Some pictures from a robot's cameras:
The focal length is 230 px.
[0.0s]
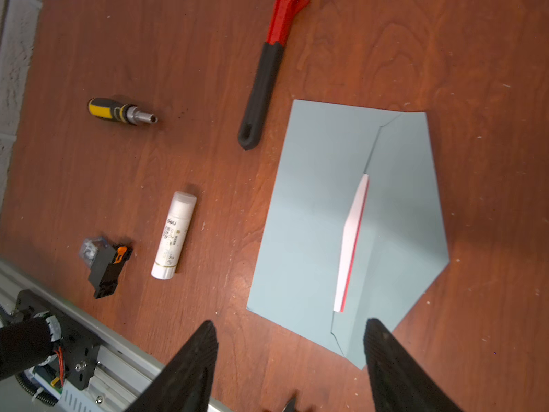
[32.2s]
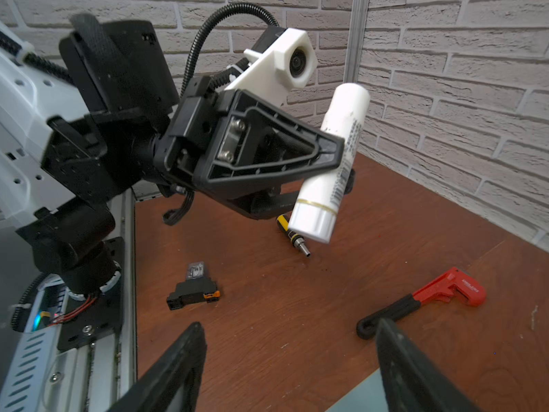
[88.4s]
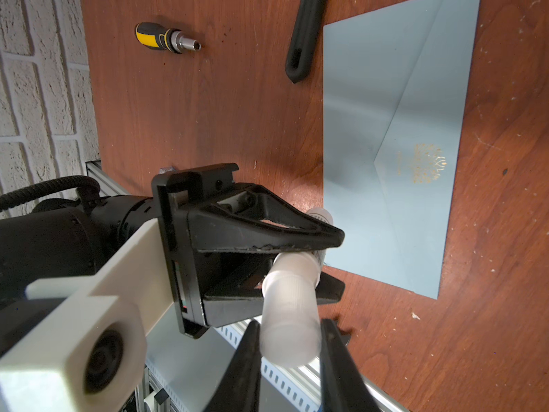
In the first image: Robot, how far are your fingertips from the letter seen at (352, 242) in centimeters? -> 14.3 cm.
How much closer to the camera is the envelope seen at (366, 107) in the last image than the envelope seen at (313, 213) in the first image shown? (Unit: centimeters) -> 3.6 cm.
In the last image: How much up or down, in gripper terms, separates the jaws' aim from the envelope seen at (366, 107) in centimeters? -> Up 6.6 cm.
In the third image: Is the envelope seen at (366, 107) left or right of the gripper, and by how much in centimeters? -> Right 7.0 cm.
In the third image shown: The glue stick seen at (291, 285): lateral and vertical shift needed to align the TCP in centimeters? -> Right 0.2 cm and up 1.2 cm.
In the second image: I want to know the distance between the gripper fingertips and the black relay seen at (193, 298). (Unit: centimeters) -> 31.4 cm.
